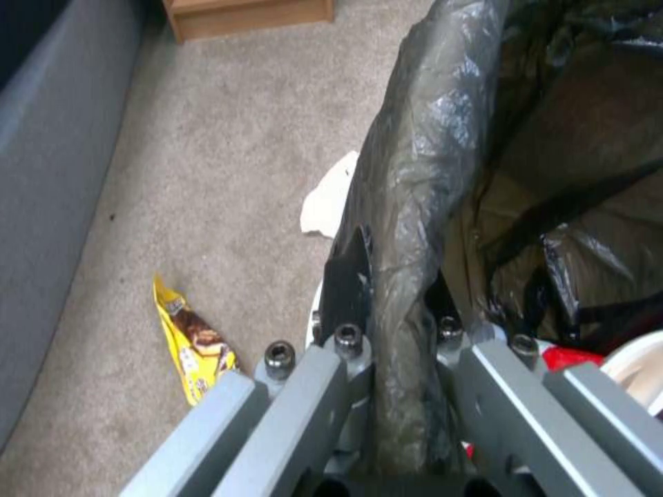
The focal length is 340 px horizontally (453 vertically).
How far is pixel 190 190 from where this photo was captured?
1.971 ft

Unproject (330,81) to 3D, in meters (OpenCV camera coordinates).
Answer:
(0.002, -0.267, 0.713)

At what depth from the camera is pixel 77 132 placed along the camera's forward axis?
559 mm

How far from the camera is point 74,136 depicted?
553 millimetres

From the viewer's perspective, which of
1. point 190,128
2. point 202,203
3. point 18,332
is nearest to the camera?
point 18,332

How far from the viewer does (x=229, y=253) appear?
1.744 ft

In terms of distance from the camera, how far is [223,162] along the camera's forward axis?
2.046 ft

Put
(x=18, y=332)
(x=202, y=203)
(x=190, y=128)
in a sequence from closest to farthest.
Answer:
(x=18, y=332) → (x=202, y=203) → (x=190, y=128)

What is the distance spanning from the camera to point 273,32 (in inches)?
32.04

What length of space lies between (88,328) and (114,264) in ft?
0.279

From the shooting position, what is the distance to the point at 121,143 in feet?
2.206

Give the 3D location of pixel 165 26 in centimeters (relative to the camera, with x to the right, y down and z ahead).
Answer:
(-41.7, -42.7, 85.5)

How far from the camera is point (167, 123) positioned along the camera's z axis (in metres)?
0.688

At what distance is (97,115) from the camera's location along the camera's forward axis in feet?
2.011

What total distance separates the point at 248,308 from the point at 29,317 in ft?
0.982

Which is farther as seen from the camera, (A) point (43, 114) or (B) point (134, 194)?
(B) point (134, 194)

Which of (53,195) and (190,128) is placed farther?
(190,128)

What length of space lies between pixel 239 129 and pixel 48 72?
0.293 m

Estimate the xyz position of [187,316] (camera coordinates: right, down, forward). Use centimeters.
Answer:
(-19.7, 6.9, 46.9)

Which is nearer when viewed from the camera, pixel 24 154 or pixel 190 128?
pixel 24 154

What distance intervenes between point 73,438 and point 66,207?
0.872 feet

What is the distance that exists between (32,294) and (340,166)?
0.465 metres

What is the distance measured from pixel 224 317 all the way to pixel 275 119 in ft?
1.072
